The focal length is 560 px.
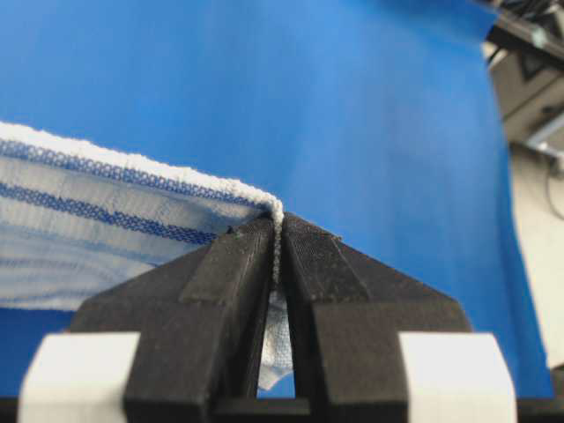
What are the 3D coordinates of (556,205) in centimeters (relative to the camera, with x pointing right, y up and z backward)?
(91.8, 0.7, -180.3)

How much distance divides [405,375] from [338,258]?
4.3 cm

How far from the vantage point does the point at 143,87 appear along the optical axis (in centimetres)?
31.6

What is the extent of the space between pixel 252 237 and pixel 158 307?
0.145 feet

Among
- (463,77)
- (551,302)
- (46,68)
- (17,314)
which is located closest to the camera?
(17,314)

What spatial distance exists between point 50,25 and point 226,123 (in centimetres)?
11.0

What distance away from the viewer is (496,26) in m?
0.539

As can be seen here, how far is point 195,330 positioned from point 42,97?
0.237 m

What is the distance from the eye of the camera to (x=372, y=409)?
0.074 metres

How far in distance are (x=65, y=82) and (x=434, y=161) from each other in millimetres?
253

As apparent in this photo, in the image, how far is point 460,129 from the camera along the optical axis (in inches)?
17.21

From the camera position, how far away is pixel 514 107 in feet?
5.425

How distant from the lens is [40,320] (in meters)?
0.229

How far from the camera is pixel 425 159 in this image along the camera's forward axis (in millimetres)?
399

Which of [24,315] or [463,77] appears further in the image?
[463,77]

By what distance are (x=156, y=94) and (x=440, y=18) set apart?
29.9 cm

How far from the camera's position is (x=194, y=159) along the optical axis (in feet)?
1.011

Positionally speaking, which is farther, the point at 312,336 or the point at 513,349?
the point at 513,349

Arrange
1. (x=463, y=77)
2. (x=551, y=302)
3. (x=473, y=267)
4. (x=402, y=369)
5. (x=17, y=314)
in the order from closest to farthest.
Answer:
(x=402, y=369) → (x=17, y=314) → (x=473, y=267) → (x=463, y=77) → (x=551, y=302)

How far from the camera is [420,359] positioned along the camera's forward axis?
0.077 metres

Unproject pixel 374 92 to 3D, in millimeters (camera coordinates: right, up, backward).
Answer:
(75, 84, -409)

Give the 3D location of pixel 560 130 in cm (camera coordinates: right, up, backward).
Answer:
(87.5, 23.5, -169.5)

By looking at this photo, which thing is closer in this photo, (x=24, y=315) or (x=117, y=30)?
(x=24, y=315)
